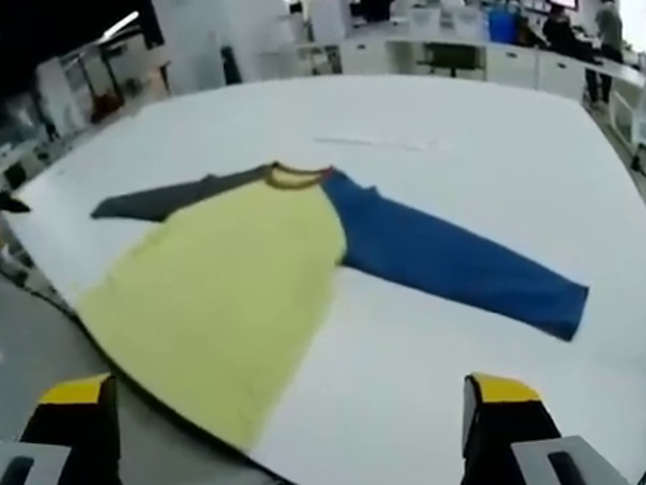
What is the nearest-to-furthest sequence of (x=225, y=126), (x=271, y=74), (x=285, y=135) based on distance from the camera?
1. (x=285, y=135)
2. (x=225, y=126)
3. (x=271, y=74)

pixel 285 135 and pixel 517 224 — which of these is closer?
pixel 517 224

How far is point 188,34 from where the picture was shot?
8.362 feet

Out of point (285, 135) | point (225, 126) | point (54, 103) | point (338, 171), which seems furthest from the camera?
point (54, 103)

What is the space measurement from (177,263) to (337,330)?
26.3 cm

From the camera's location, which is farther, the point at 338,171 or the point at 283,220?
the point at 338,171

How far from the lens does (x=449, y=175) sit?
49.4 cm

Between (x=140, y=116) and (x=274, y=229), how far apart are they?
60.97 inches

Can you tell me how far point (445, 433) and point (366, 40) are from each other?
2.564 meters

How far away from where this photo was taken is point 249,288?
37.1 cm

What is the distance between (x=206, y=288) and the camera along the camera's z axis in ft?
1.255

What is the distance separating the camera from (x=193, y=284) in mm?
392

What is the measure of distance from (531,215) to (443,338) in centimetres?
25.2

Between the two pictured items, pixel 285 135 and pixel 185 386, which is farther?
pixel 285 135

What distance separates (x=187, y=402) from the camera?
265 mm

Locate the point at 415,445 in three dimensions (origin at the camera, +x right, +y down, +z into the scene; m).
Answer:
(0.081, 0.166, 0.214)

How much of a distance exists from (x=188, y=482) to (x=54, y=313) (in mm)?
401

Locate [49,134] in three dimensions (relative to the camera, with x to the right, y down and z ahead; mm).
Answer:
(-4839, -1994, 3807)

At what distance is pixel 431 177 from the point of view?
49.6 centimetres

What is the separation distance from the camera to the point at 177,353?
12.25 inches

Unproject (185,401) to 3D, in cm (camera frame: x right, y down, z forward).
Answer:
(-13.4, 16.1, 26.6)

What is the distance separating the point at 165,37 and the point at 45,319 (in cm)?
358.0

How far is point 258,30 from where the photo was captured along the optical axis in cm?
255.9
